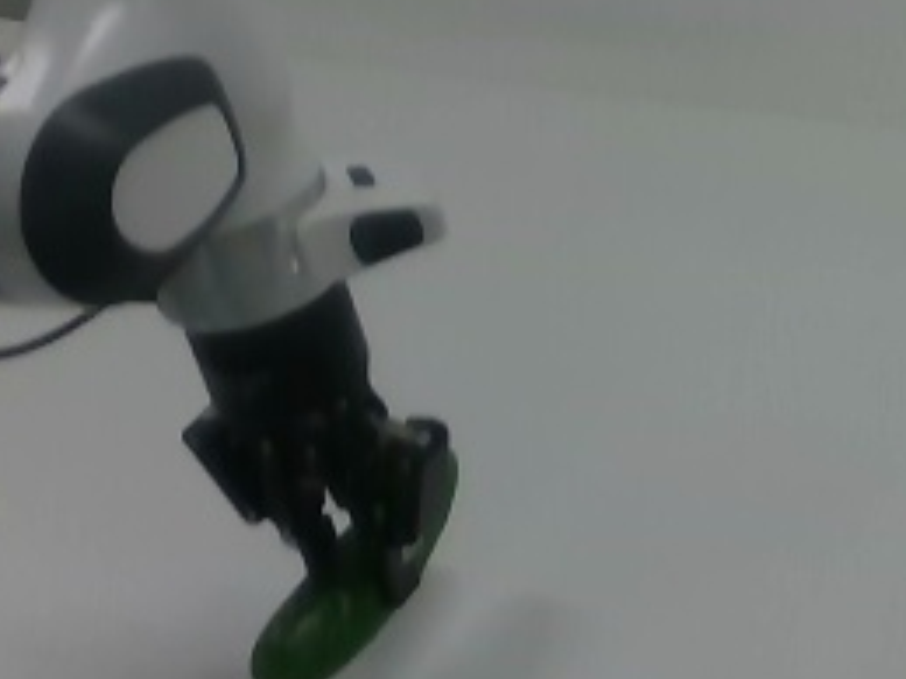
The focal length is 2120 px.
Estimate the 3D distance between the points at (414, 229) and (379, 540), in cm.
16.0
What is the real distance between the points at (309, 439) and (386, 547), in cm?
6.6
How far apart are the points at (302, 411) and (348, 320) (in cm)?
4.5
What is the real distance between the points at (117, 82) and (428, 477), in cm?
25.4
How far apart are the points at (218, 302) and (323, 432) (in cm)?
9.6
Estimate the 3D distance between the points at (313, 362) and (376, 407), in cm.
4.7
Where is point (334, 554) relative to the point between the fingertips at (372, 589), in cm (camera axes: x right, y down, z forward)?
-2.0, -1.6, 0.5
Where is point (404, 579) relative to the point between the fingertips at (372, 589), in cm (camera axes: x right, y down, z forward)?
1.9, -1.0, -2.6
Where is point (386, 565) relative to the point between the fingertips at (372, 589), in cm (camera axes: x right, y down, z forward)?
1.1, -1.7, -3.4
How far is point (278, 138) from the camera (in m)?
0.896
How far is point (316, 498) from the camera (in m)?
1.027
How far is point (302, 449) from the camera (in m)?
0.967
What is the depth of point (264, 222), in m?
0.892
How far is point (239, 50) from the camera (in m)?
0.867
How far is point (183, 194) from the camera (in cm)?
82.2
